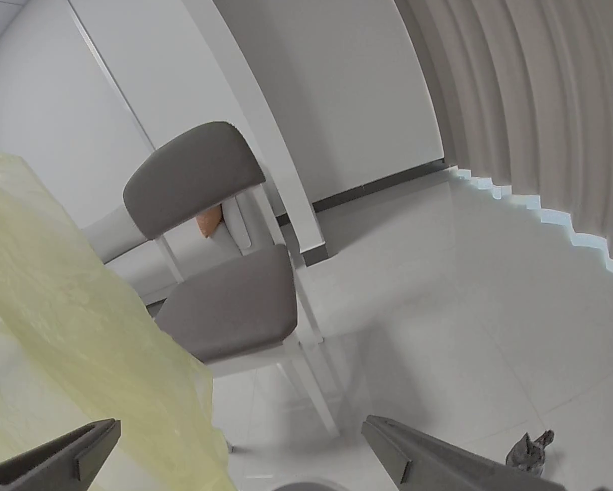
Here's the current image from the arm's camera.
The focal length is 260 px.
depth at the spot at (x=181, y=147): 0.61 m
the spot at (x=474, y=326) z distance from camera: 0.78 m
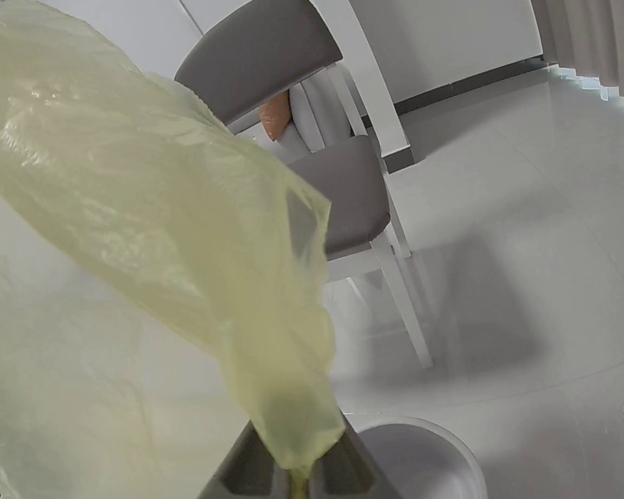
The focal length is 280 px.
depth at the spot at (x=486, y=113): 1.29 m
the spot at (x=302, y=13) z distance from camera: 0.46 m
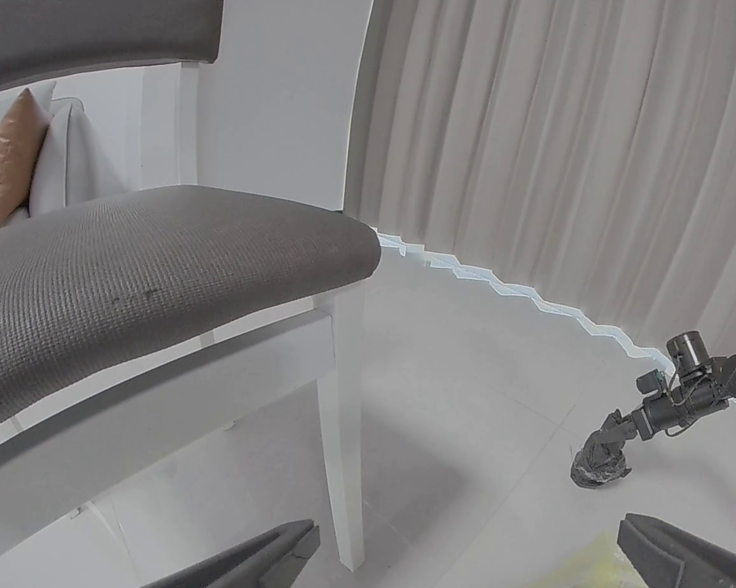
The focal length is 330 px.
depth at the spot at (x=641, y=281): 0.98 m
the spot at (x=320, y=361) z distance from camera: 0.22 m
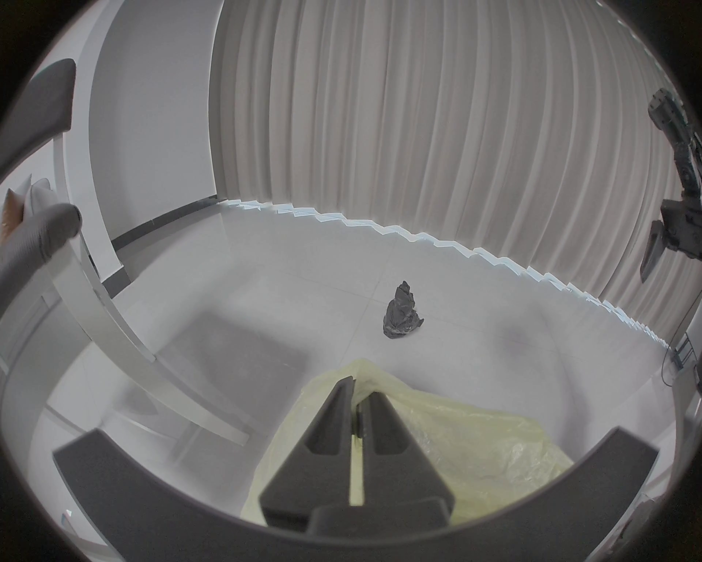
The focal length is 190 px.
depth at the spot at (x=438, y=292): 0.73 m
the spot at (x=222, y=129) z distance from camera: 1.17 m
